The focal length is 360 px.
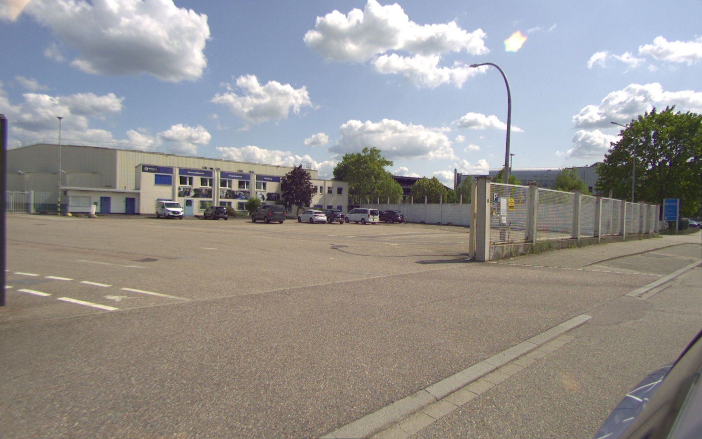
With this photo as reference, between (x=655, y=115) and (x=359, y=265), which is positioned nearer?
(x=359, y=265)

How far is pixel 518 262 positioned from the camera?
1090 centimetres

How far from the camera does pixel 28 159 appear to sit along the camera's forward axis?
6293cm

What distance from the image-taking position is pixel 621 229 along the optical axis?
20.5 metres

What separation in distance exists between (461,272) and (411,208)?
42.8 meters

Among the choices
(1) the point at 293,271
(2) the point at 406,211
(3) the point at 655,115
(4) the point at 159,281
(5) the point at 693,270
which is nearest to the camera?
(4) the point at 159,281

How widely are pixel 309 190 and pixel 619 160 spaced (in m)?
38.5

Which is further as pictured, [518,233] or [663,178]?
[663,178]

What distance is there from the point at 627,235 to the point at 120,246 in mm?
25531

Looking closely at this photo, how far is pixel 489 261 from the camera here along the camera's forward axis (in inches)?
433

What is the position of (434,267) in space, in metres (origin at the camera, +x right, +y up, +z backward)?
(2.34, -1.32, -9.56)

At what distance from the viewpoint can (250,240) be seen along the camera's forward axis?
1633cm

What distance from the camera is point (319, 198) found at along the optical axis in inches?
2368

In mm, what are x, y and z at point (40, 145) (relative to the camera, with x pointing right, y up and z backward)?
(-51928, 11401, -61578)

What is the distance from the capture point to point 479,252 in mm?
11183

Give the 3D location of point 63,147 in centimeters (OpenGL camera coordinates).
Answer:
(-4611, 1059, -5909)

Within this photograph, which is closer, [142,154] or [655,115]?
[655,115]

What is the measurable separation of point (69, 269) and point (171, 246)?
5218mm

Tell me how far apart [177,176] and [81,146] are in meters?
22.9

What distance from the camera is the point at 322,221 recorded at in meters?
40.4

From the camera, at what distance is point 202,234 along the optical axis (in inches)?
726

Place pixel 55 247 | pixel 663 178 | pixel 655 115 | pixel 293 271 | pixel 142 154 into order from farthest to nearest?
pixel 142 154 > pixel 655 115 > pixel 663 178 > pixel 55 247 > pixel 293 271

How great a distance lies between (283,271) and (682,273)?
11.1 metres
